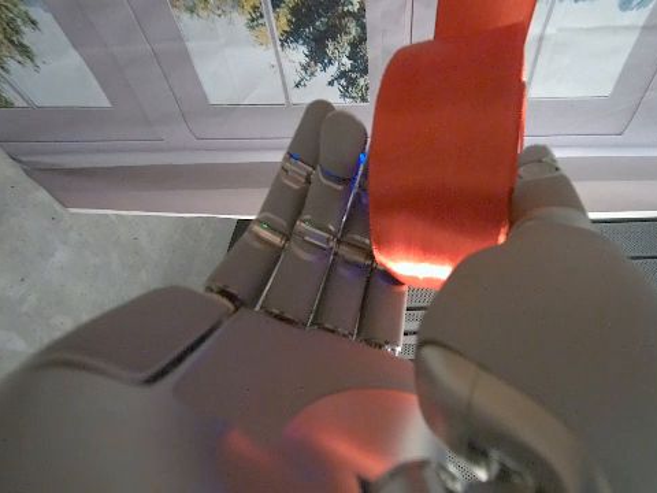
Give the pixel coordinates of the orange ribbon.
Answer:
[449,137]

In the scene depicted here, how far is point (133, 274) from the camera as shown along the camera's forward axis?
990mm

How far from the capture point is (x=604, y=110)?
39.1 cm

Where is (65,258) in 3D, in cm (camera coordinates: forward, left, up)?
(80.3, 59.3, -2.7)

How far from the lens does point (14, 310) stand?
705mm

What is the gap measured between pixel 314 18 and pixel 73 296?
2.649 ft

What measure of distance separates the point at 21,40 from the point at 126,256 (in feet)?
1.964

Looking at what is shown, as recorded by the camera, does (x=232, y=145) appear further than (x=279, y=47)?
Yes

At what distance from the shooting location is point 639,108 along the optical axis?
0.381 meters

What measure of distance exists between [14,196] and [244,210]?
0.468m

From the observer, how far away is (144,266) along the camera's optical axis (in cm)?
103.5

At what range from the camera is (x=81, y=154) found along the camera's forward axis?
603 mm

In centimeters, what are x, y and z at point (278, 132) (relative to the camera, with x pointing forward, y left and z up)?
(50.3, 7.4, 16.5)

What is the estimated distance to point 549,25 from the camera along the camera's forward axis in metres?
0.341

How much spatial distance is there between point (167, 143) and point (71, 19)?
16.2cm

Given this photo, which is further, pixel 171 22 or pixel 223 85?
pixel 223 85

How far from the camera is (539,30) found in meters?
0.346

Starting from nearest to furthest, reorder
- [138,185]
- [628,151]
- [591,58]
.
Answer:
[591,58], [628,151], [138,185]
